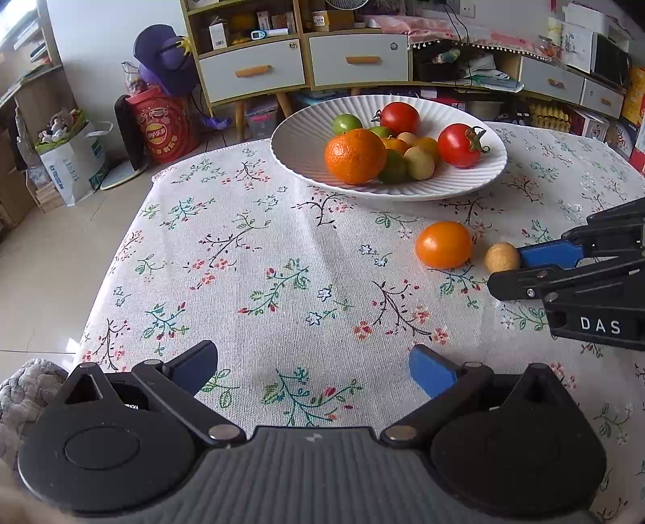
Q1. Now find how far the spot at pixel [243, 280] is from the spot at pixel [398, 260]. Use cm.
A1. Roughly 10.3 centimeters in a straight line.

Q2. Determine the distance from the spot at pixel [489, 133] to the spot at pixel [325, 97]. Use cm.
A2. Around 99.7 centimeters.

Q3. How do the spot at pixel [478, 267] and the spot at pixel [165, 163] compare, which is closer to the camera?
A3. Closer: the spot at pixel [478, 267]

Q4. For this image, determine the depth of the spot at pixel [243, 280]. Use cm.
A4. The depth is 19.8 centimeters.

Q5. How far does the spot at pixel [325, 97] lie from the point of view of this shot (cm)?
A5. The spot at pixel [325, 97] sits about 103.3 centimeters away.

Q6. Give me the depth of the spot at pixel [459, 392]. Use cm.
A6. Approximately 7.4 centimeters.

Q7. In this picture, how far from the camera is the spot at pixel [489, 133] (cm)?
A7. Close to 22.2 centimeters.

